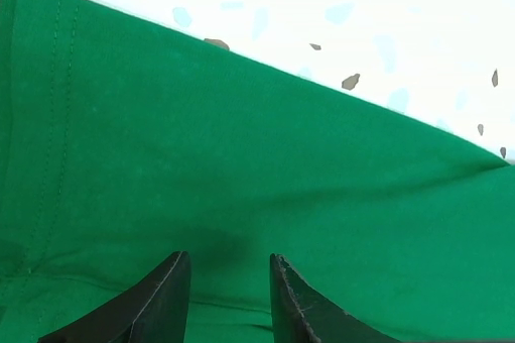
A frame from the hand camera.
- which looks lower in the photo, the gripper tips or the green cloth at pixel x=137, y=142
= the gripper tips
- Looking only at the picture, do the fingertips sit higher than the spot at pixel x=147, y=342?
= yes
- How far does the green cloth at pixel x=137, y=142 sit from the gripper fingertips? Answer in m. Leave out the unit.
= 0.064
